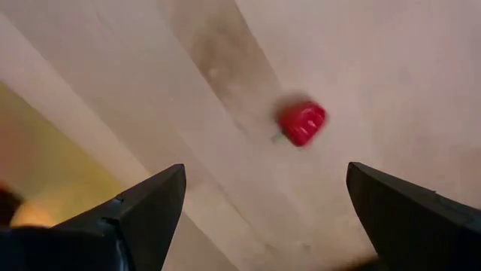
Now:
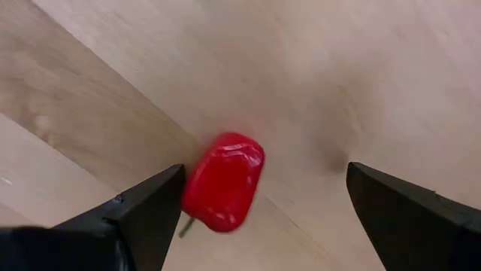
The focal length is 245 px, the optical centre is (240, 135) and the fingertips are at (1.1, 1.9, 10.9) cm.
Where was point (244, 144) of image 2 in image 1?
[315, 107]
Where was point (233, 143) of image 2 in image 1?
[310, 105]
